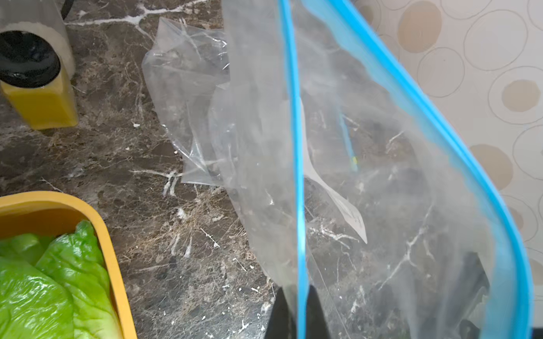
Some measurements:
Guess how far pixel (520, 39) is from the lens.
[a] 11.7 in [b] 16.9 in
b
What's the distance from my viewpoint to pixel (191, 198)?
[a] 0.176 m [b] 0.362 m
b
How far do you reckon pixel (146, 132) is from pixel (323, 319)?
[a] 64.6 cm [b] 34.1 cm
b
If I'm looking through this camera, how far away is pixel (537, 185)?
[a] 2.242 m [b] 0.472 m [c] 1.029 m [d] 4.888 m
b
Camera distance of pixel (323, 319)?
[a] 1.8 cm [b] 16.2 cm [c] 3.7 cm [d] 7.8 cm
d
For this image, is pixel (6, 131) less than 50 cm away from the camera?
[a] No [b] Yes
b
